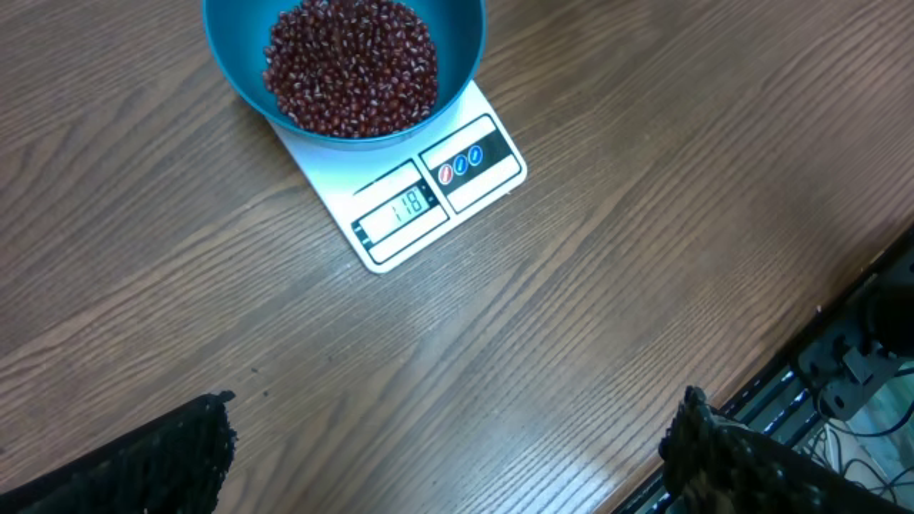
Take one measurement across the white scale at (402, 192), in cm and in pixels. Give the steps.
True size ≈ 15.2 cm
Edge pixels: (324, 203), (484, 97)
Apparent size = √((484 - 324)² + (203 - 97)²) = 192 px
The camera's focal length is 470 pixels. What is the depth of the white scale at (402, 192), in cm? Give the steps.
Distance from the camera = focal length × true size / apparent size = 470 × 15.2 / 192 = 37.2 cm
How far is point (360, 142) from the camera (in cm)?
27.2
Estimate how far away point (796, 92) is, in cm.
45.4
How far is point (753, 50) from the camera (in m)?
0.451
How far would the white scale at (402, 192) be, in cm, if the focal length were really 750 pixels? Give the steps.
Distance from the camera = focal length × true size / apparent size = 750 × 15.2 / 192 = 59.4 cm
